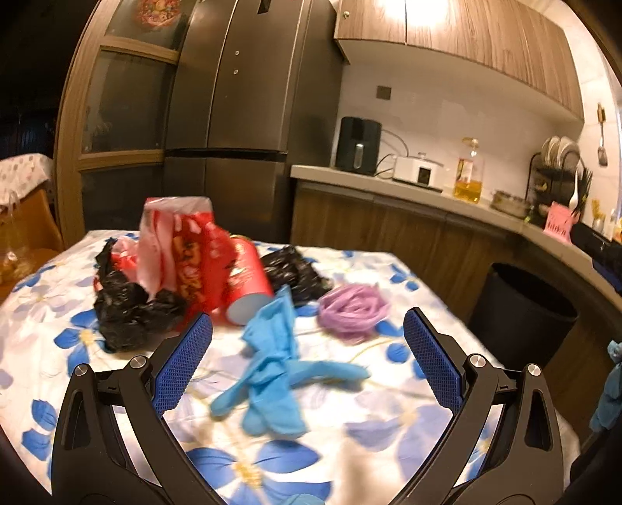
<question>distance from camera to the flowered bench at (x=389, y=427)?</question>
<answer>5.6 in</answer>
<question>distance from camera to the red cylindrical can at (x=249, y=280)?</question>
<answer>9.0 in</answer>
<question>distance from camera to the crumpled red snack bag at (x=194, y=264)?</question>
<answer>8.0 in</answer>
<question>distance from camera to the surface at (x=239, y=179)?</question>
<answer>34.7 in</answer>
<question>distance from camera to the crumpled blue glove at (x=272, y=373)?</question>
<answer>6.2 in</answer>
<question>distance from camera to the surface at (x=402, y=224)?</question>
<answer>33.5 in</answer>
